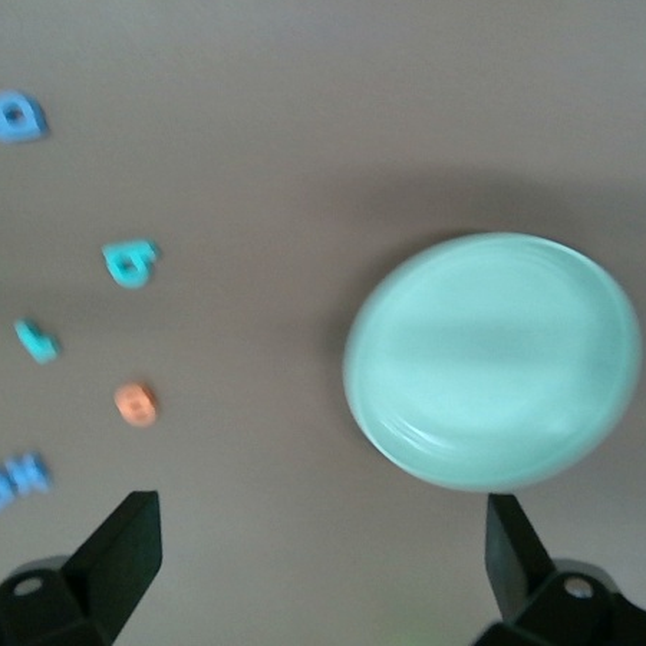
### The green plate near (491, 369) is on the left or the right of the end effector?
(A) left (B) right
(B) right

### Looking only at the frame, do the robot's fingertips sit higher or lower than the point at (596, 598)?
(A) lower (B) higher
(B) higher

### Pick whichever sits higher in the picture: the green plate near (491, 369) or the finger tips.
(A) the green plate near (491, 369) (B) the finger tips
(A) the green plate near (491, 369)

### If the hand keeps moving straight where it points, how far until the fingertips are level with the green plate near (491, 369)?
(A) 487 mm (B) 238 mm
(B) 238 mm

